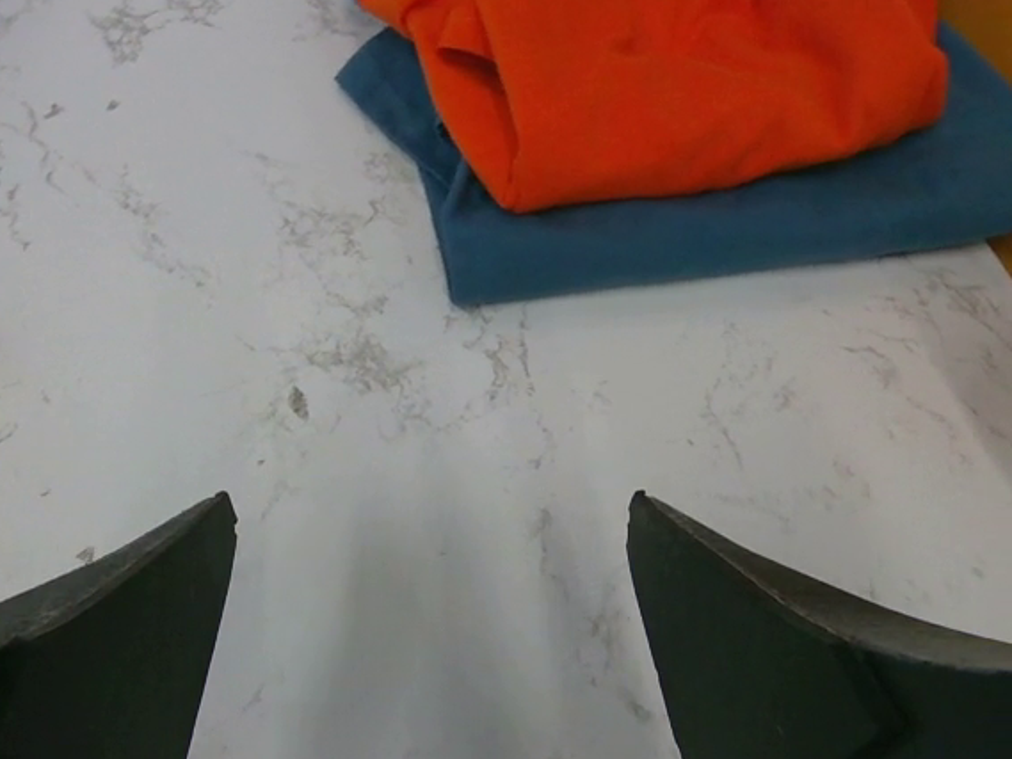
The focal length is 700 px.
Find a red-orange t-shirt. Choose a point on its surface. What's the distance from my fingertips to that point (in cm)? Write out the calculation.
Where the fingertips would meet: pixel (430, 516), depth: about 14.9 cm
Red-orange t-shirt: pixel (594, 96), depth: about 23.3 cm
Forward = object depth - fingertip depth = 23.3 - 14.9 = 8.4 cm
Right of the fingertips: about 5.4 cm
Down from the fingertips: about -12.9 cm
Straight-line distance = sqrt(forward^2 + right^2 + down^2) = sqrt(8.4^2 + 5.4^2 + (-12.9)^2) = 16.3 cm
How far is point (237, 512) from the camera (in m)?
0.218
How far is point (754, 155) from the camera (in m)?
0.243
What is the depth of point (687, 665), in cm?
11.7
